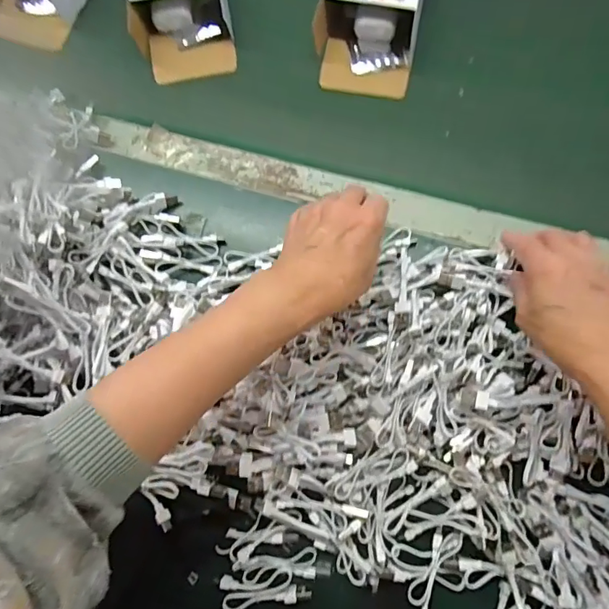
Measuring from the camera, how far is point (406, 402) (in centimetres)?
39.8

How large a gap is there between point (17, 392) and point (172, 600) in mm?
228

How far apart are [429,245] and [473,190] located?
0.279m

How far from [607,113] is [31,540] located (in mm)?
701

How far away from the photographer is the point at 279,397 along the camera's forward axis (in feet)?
1.267

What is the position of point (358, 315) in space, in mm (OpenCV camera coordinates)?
(48, 9, 435)

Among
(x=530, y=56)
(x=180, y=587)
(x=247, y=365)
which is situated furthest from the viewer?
(x=530, y=56)

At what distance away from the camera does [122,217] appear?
459mm

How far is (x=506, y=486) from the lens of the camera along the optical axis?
0.388 metres

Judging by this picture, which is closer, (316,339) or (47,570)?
(47,570)

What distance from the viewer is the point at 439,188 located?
2.281 ft

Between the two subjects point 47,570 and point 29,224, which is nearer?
point 47,570

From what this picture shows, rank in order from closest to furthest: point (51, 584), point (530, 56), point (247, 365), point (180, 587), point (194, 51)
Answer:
1. point (51, 584)
2. point (247, 365)
3. point (180, 587)
4. point (194, 51)
5. point (530, 56)

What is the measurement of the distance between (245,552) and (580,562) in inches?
10.10

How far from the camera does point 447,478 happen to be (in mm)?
388

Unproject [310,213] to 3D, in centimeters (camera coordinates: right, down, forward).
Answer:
(0.5, -6.7, 35.4)

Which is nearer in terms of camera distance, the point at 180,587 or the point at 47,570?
the point at 47,570

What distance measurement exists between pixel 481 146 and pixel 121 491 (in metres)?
0.608

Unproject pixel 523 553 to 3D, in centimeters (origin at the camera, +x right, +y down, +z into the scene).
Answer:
(17.1, 19.4, 37.8)

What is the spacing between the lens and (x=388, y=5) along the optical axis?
49.6 centimetres

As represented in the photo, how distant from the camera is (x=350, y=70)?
0.533 m

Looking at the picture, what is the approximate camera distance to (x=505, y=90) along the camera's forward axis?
63.0cm

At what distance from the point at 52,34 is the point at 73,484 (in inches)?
21.15
